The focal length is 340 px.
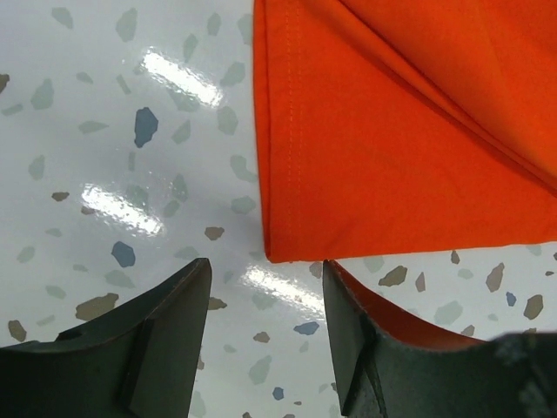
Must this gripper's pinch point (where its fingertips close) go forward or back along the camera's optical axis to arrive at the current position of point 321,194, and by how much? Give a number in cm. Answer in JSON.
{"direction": "forward", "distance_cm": 5.3}

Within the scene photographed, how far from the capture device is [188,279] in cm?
11.5

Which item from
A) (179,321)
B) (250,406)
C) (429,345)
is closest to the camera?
(429,345)

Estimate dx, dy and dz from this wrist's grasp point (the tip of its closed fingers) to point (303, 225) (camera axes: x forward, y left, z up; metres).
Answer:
(0.055, -0.020, 0.016)

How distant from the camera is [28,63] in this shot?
17.2 centimetres

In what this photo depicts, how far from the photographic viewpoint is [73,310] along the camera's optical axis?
19.6 centimetres

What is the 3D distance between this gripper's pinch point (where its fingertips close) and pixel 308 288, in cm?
7.3

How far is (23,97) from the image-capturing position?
0.572ft

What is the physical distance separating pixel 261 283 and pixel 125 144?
0.365ft

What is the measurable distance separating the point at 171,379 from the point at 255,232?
114mm

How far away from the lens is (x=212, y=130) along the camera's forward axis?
0.623ft

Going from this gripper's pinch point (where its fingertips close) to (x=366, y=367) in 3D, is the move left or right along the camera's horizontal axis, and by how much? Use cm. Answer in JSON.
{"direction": "right", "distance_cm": 2.7}

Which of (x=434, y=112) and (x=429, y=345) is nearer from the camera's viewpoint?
(x=429, y=345)

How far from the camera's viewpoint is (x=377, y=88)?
0.643 feet

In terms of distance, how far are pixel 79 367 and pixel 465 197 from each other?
8.70 inches

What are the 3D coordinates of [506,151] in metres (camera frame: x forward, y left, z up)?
(0.207, -0.137, 0.037)

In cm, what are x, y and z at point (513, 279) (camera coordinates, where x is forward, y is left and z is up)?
(23.2, -15.9, -4.7)

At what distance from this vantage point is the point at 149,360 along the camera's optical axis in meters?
0.08

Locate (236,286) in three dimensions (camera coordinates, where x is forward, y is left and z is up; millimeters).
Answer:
(207, 29, -45)

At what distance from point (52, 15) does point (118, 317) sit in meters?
0.17

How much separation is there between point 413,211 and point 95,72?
0.20 metres

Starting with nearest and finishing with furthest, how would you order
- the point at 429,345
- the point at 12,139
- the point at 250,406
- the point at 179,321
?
the point at 429,345 → the point at 179,321 → the point at 12,139 → the point at 250,406

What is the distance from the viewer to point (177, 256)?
19.9 cm

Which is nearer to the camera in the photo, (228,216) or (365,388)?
(365,388)

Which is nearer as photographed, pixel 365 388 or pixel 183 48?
pixel 365 388

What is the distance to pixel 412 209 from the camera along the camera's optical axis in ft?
0.69

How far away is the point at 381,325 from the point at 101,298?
6.94 inches
